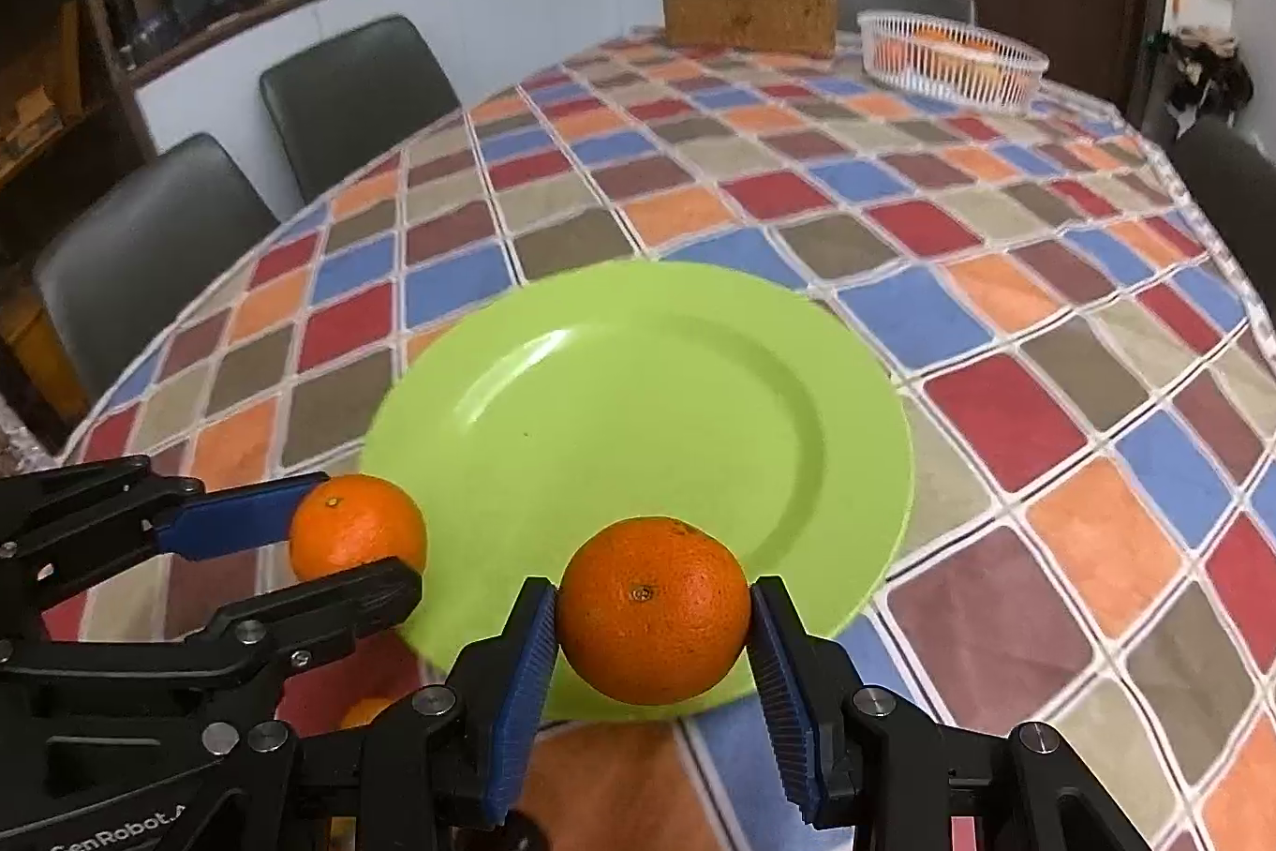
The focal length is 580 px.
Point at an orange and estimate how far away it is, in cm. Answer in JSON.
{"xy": [651, 608], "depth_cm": 10.8}
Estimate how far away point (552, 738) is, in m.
0.164
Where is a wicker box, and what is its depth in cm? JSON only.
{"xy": [719, 16], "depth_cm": 67.5}
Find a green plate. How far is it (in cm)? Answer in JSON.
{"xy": [708, 396], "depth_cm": 24.7}
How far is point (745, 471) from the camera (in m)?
0.219
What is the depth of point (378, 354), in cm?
29.8
